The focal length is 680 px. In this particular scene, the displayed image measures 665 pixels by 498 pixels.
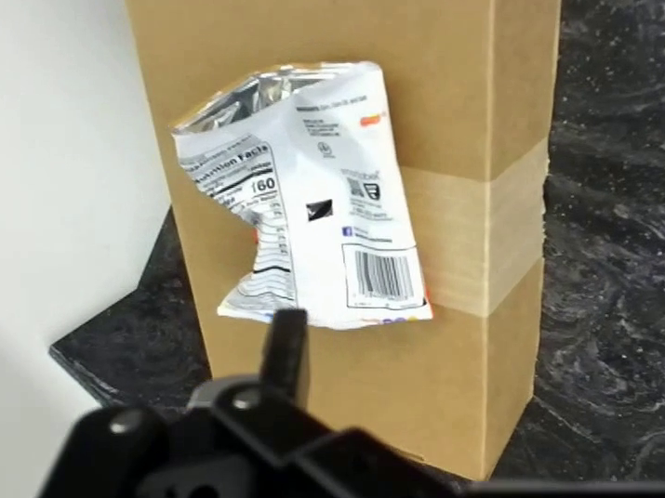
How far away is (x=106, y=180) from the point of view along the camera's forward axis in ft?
2.360

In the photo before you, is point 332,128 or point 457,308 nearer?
point 332,128

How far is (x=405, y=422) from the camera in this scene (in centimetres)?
41.6

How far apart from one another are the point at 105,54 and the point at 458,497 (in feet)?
2.765

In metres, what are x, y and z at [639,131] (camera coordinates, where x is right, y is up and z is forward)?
(0.157, 0.060, 0.342)

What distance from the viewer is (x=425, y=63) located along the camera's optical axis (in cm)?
30.0

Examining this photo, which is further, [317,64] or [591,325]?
[591,325]

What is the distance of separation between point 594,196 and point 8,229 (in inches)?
20.51

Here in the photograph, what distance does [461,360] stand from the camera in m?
0.368

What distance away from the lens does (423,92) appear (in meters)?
0.307

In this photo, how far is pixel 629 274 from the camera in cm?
38.0

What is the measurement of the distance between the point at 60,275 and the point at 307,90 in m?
0.416

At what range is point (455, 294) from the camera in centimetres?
35.0

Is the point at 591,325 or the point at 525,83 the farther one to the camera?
the point at 591,325

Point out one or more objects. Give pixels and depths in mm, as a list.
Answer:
- cardboard box (325, 14): 319 mm
- packet (348, 210): 341 mm

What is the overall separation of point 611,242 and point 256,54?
21.9 cm

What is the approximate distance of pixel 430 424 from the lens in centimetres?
40.6

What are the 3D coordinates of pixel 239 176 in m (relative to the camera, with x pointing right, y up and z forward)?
(-0.046, 0.037, 0.346)
